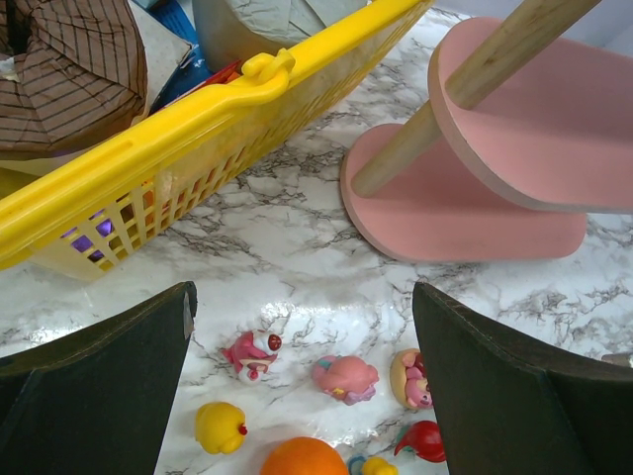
What distance lies between the wooden post at x=537, y=22 and the tips of the gripper?
Answer:
The wooden post at x=537, y=22 is located 21.2 cm from the end effector's fingertips.
What distance lies between the yellow basket at x=139, y=180 and the tips of the gripper?
Answer:
The yellow basket at x=139, y=180 is located 8.0 cm from the end effector's fingertips.
